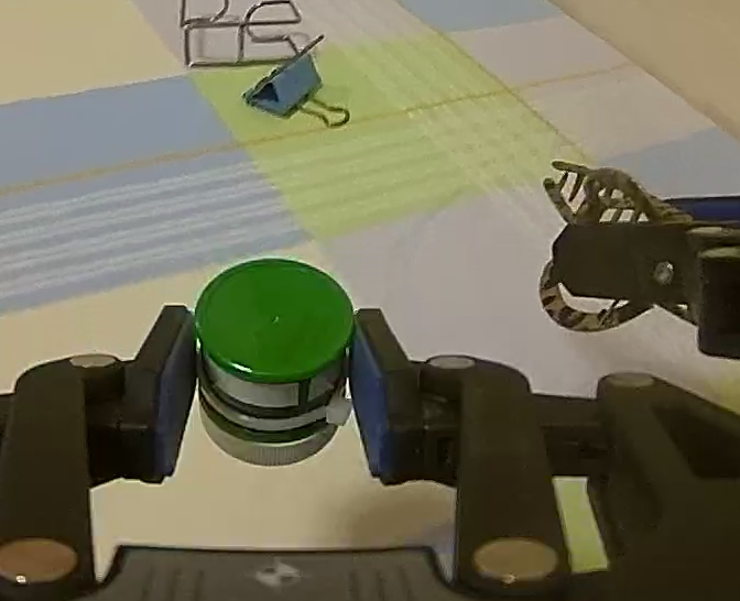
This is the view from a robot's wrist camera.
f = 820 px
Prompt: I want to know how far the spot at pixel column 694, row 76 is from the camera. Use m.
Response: Roughly 0.506 m.

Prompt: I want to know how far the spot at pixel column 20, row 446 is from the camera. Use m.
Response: Roughly 0.082 m.

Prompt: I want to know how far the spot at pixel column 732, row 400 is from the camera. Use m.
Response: Roughly 0.339 m.

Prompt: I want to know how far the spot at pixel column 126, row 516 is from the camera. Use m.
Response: Roughly 0.263 m.

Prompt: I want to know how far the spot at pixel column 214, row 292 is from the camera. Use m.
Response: Roughly 0.152 m.

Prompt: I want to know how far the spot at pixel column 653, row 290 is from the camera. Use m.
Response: Roughly 0.178 m.

